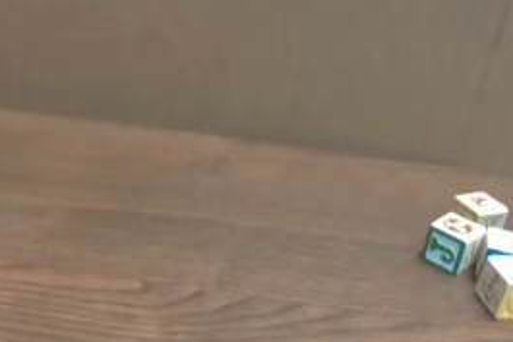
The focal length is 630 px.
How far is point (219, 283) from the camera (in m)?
0.414
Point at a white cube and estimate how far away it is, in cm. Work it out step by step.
Position in the image: (479, 207)
Edges: (456, 197), (506, 217)
Size in the image = sqrt((506 - 456)**2 + (217 - 197)**2) = 54 px
Actual size ~ 4.0 cm
Depth = focal length * actual size / size in the image = 630 * 4.0 / 54 = 46.7 cm
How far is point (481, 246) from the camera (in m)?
0.448
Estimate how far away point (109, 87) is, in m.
0.635
